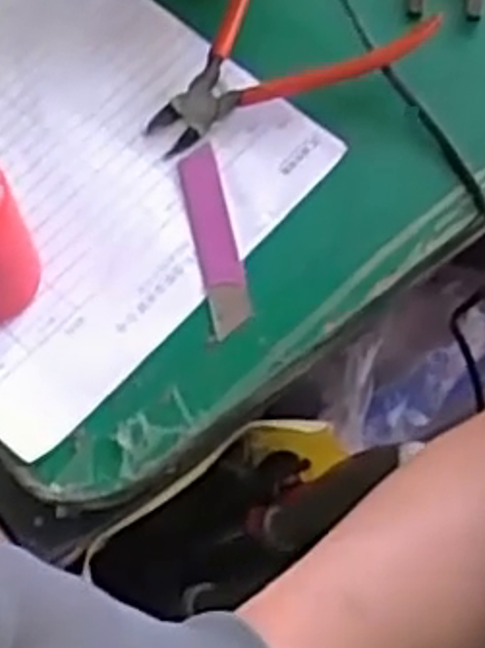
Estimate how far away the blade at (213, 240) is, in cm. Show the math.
Opposite edges: (193, 147), (236, 329)
True size ≈ 8.6 cm
Apparent size = √((236 - 193)² + (329 - 147)²) = 187 px
Focal length ≈ 1130 px
Depth = focal length · true size / apparent size = 1130 · 8.6 / 187 = 52.0 cm
